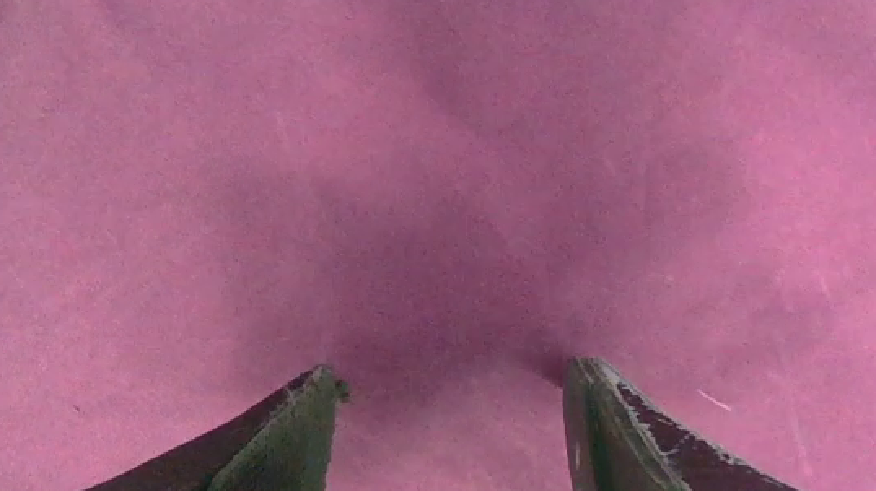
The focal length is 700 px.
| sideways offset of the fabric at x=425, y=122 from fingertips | Left by 0.6 centimetres |
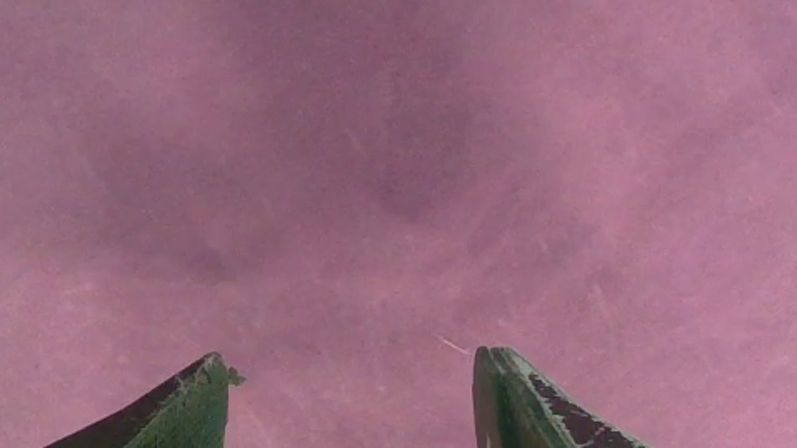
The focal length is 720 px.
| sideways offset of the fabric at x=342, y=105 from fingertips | Left by 0.5 centimetres |
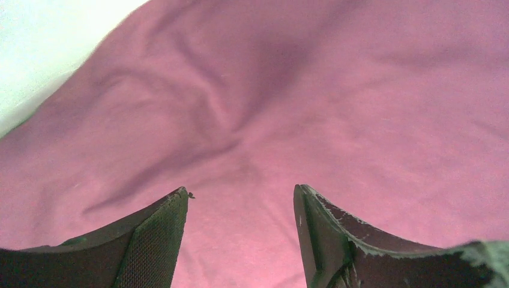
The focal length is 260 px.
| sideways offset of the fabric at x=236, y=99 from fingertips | Left by 1.0 centimetres |
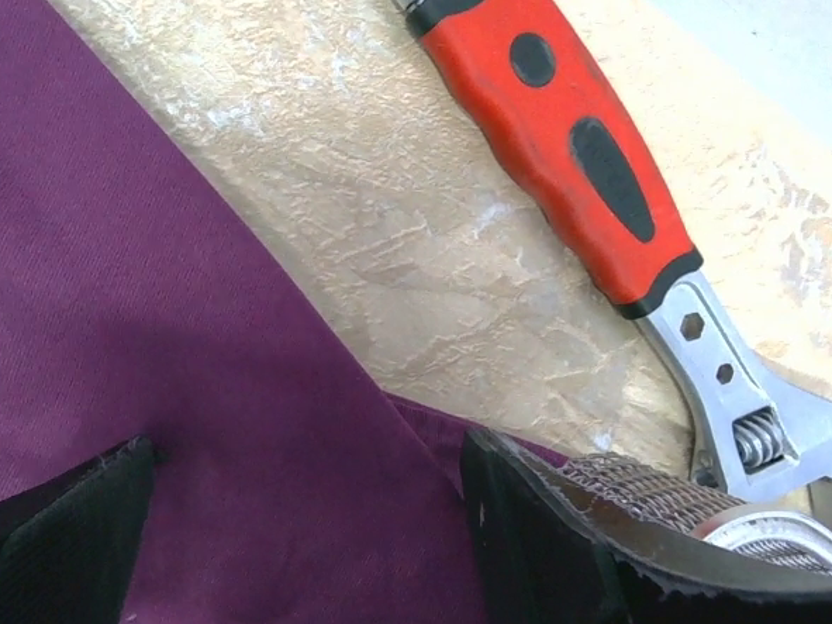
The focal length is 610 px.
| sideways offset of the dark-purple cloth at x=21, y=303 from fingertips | Left by 7.2 centimetres |
